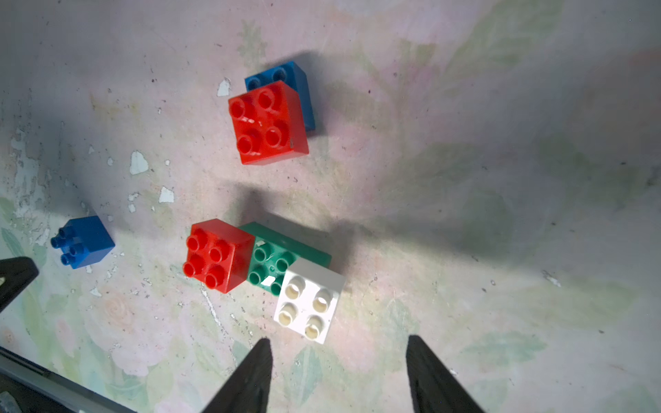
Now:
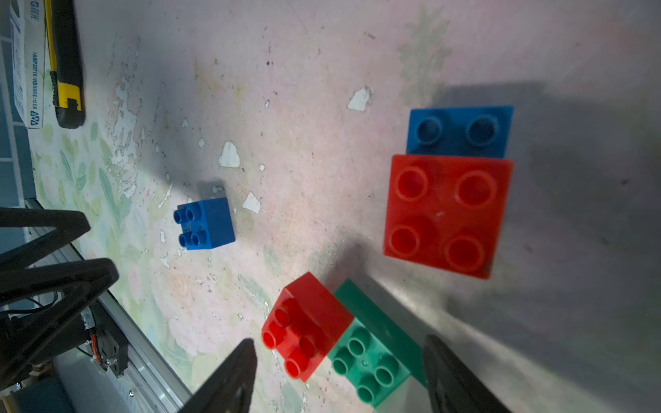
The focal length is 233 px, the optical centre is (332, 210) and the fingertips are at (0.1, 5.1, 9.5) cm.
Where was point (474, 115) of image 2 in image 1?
[273, 70]
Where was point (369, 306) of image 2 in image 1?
[269, 232]
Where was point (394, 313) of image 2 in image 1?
[289, 231]
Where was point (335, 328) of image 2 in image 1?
[241, 247]
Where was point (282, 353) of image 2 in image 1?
[201, 274]
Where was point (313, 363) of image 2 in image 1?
[230, 276]
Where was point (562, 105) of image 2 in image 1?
[329, 59]
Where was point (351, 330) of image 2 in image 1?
[256, 248]
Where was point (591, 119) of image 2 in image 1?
[343, 63]
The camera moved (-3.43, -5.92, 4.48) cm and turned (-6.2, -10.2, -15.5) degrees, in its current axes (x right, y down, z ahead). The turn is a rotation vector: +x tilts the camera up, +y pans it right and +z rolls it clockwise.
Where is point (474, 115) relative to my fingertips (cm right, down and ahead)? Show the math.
Same point in image 1: (273, 70)
Lens distortion: small
Without the rotation = (273, 70) rotated by (6.2, 10.2, 15.5) degrees = (357, 30)
Shift in x = 357 − 474 = -117 px
Pixels from centre = 357 − 332 = 25 px
Depth = (focal length × move right − pixels from centre × move ahead) ÷ shift = (233 × (-3.43) − 25 × 4.48) ÷ (-117) = (-799.19 − 112) ÷ (-117) = -911.19 ÷ (-117) = 7.8 cm
Right of the camera ≈ 4.8 cm
Down from the camera ≈ -3.0 cm
Offset = (right, down, depth) − fingertips = (4.8, -3.0, 7.8) − (0.1, 5.1, 9.5) = (4.7, -8.1, -1.7) cm
If I closed now, would that point be between the fingertips? no
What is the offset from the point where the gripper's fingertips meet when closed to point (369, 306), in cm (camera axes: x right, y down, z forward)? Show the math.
Same point in image 1: (269, 232)
Lens distortion: small
Without the rotation = (269, 232) rotated by (6.2, 10.2, 15.5) degrees = (311, 195)
Shift in y = 195 − 306 = -111 px
Pixels from centre = 195 − 210 = -15 px
Depth = (focal length × move down − pixels from centre × move ahead) ÷ shift = (233 × (-5.92) − (-15) × 4.48) ÷ (-111) = (-1379.36 − (-67.2)) ÷ (-111) = -1312.16 ÷ (-111) = 11.8 cm
Right of the camera ≈ 1.9 cm
Down from the camera ≈ 4.5 cm
Offset = (right, down, depth) − fingertips = (1.9, 4.5, 11.8) − (0.1, 5.1, 9.5) = (1.8, -0.6, 2.3) cm
If I closed now, would that point be between the fingertips? no
